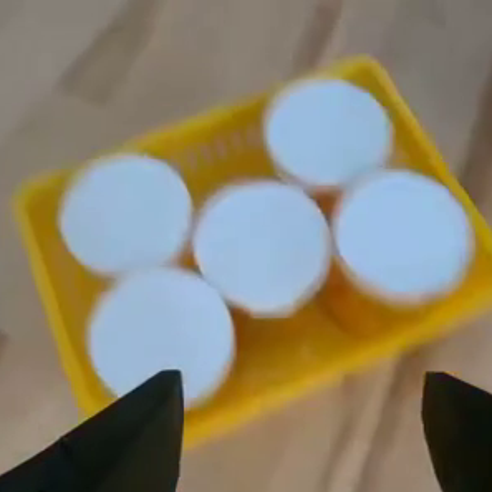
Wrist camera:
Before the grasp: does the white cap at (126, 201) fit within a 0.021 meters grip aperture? no
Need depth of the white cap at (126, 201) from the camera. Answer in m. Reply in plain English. The distance from the camera to the white cap at (126, 201) is 0.185 meters.
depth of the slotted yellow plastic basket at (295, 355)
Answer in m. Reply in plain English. The distance between the lens and the slotted yellow plastic basket at (295, 355) is 0.183 meters.
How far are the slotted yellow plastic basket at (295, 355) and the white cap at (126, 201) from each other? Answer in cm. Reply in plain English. distance from the slotted yellow plastic basket at (295, 355) to the white cap at (126, 201) is roughly 7.8 centimeters
